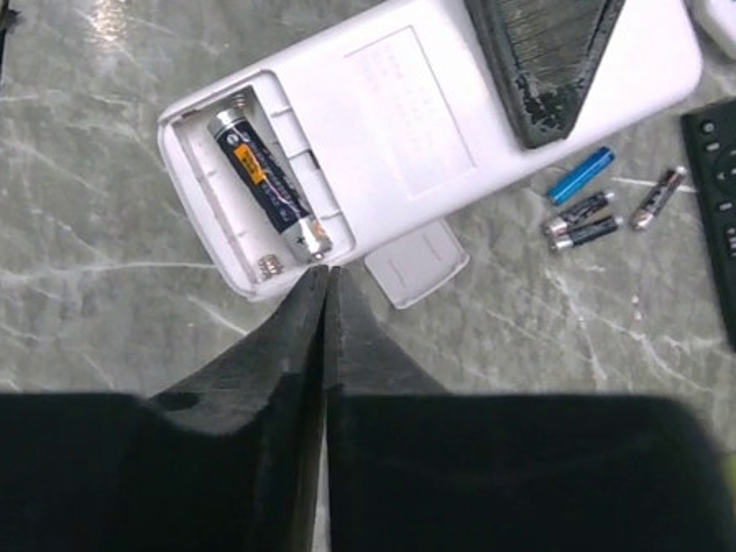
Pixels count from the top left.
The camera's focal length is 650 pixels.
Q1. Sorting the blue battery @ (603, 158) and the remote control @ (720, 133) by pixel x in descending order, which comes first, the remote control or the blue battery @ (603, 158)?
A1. The remote control.

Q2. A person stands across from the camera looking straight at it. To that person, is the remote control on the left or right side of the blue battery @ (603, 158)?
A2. Left.

